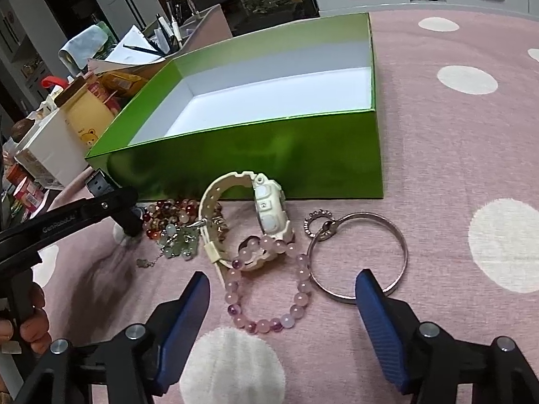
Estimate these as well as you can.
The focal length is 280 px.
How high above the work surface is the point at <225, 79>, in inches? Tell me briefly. It's 0.7 inches up.
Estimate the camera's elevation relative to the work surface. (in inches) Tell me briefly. The camera is at 6.3 inches.
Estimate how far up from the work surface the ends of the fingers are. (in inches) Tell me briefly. The tips are 1.6 inches up.
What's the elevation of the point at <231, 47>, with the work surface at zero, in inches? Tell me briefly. Its height is 2.4 inches.
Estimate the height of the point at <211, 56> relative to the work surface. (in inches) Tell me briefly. Its height is 2.2 inches.
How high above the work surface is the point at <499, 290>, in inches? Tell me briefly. It's 0.0 inches up.
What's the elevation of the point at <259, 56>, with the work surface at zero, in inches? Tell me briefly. Its height is 1.5 inches.
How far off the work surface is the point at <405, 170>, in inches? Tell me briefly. It's 0.0 inches up.
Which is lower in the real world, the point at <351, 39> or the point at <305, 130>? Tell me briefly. It's the point at <351, 39>.
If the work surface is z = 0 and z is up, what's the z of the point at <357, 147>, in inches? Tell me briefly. It's 1.9 inches up.
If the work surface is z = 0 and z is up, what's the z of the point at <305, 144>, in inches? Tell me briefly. It's 2.1 inches up.
